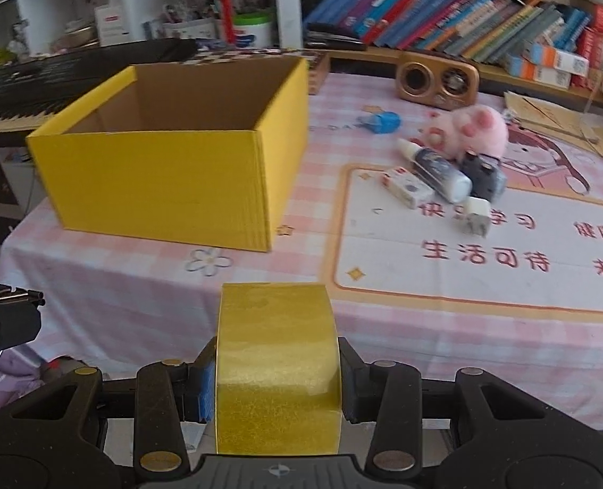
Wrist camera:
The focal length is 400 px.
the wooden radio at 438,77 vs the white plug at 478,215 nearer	The white plug
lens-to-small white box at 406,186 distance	0.410 m
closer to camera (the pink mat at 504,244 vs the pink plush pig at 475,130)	The pink mat
